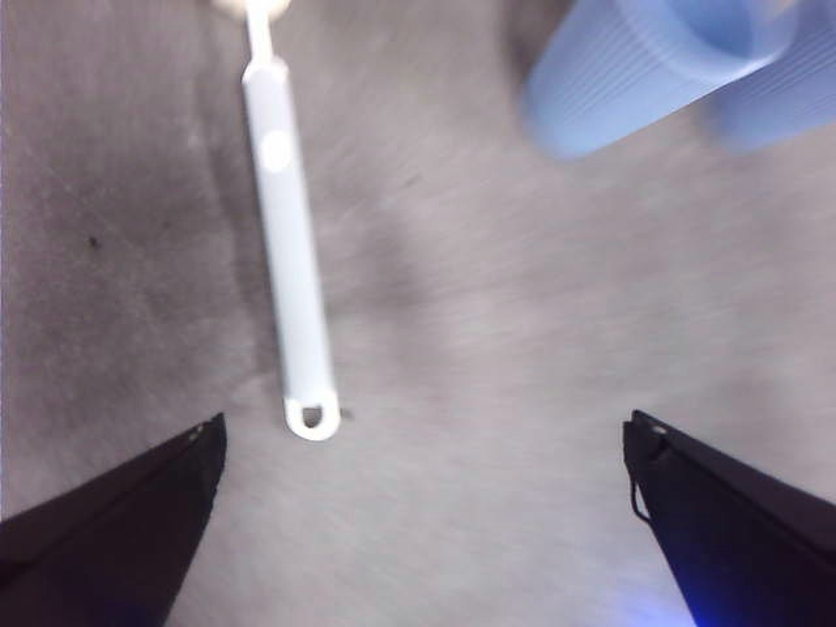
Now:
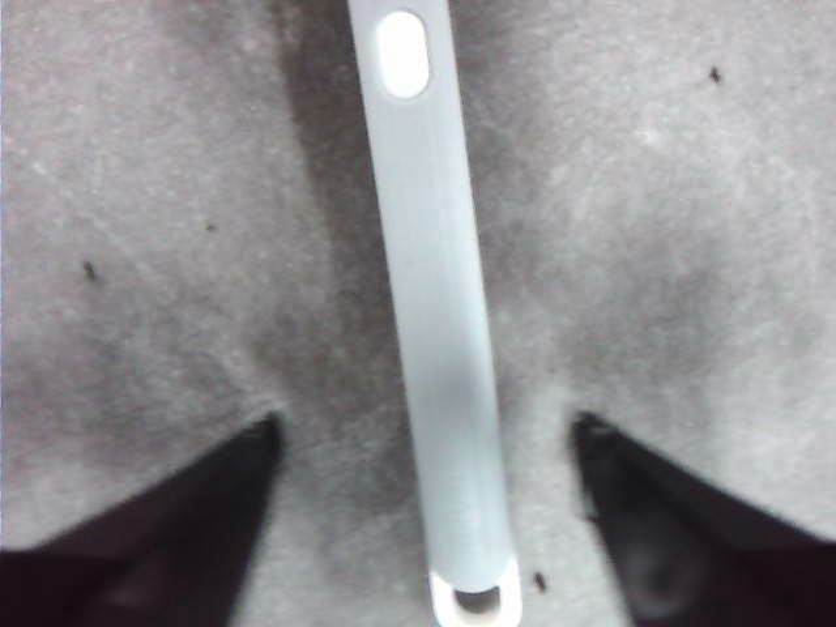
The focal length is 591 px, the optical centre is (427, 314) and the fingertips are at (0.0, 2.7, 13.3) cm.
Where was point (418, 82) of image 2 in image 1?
[283, 164]
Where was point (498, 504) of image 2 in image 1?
[324, 356]
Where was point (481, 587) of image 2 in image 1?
[315, 402]
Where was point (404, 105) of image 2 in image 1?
[275, 172]
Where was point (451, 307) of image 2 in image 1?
[299, 263]
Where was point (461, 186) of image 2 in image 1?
[302, 211]
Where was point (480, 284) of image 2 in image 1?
[311, 255]
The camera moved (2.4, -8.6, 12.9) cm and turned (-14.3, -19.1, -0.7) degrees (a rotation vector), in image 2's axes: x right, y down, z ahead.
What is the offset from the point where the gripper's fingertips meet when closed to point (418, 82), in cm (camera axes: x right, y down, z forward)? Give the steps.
In image 1: (283, 164)
Lens distortion: small
With the camera's turn undone = (283, 164) rotated by (14.3, 19.1, 0.7) degrees = (483, -3)
Shift in y = -3 − 82 = -85 px
Pixels from centre = -3 − 314 = -317 px
Depth = (focal length × move down − pixels from centre × move ahead) / shift = (591 × (-8.6) − (-317) × 12.9) / (-85) = (-5082.6 − (-4089.3)) / (-85) = -993.3 / (-85) = 11.7 cm
Right of the camera = (x − centre x) × depth / focal length = (418 − 427) × 11.7 / 591 = -0.2 cm
Down from the camera = (y − centre y) × depth / focal length = (82 − 314) × 11.7 / 591 = -4.6 cm
From the fingertips = (right, down, depth) − fingertips = (-0.2, -4.6, 11.7) − (0.0, 2.7, 13.3) = (-0.2, -7.3, -1.6) cm
Would the fingertips close on that exact spot? no
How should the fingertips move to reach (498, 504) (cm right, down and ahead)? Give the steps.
In image 1: (324, 356)
Lens distortion: small
With the camera's turn undone = (324, 356) rotated by (14.3, 19.1, 0.7) degrees = (524, 206)
Shift in y = 206 − 504 = -298 px
Pixels from centre = 206 − 314 = -108 px
Depth = (focal length × move down − pixels from centre × move ahead) / shift = (591 × (-8.6) − (-108) × 12.9) / (-298) = (-5082.6 − (-1393.2)) / (-298) = -3689.4 / (-298) = 12.4 cm
Right of the camera = (x − centre x) × depth / focal length = (498 − 427) × 12.4 / 591 = 1.5 cm
Down from the camera = (y − centre y) × depth / focal length = (504 − 314) × 12.4 / 591 = 4.0 cm
From the fingertips = (right, down, depth) − fingertips = (1.5, 4.0, 12.4) − (0.0, 2.7, 13.3) = (1.5, 1.3, -0.9) cm
Would the fingertips close on that exact spot? yes
